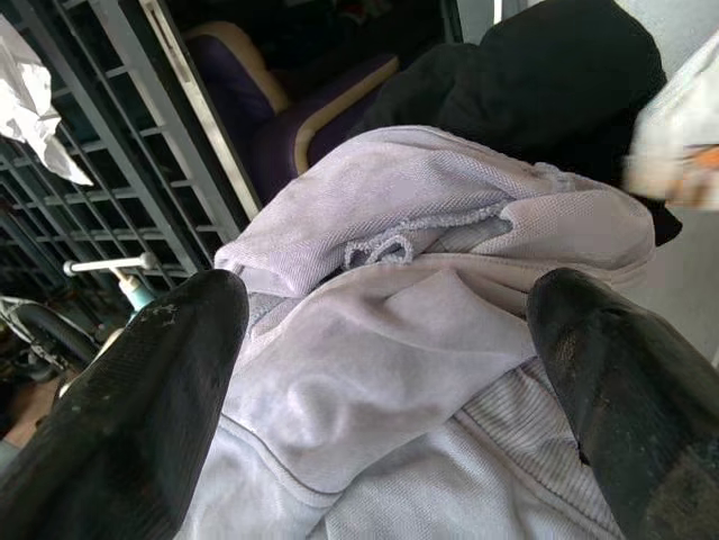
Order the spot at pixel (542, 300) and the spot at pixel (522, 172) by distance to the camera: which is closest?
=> the spot at pixel (542, 300)
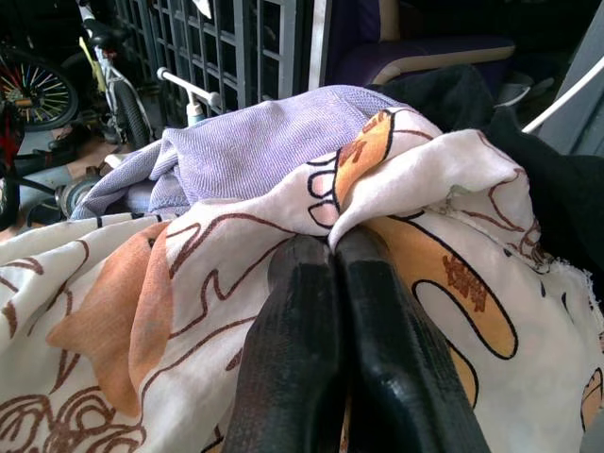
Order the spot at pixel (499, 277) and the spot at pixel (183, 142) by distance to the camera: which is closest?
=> the spot at pixel (499, 277)
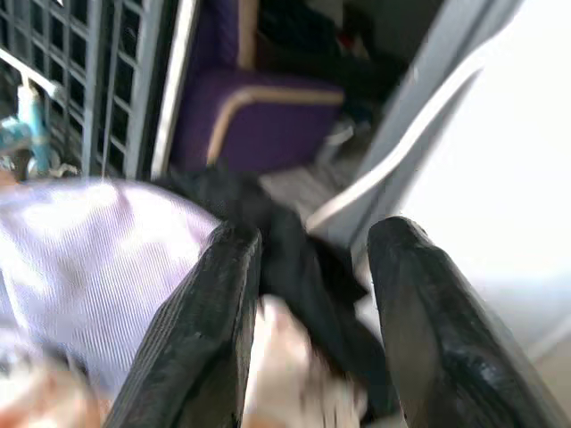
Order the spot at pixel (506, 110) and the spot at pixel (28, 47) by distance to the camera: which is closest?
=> the spot at pixel (506, 110)
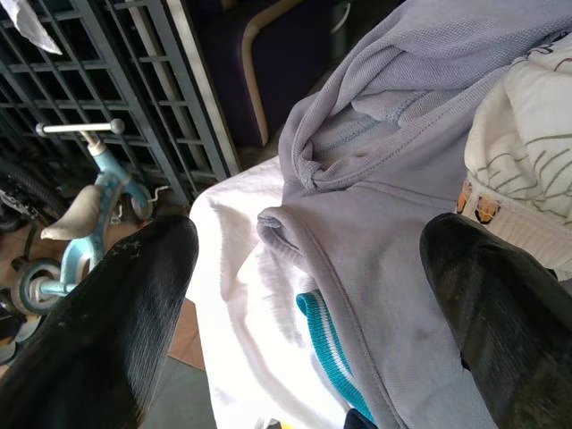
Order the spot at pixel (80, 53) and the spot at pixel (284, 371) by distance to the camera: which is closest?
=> the spot at pixel (284, 371)
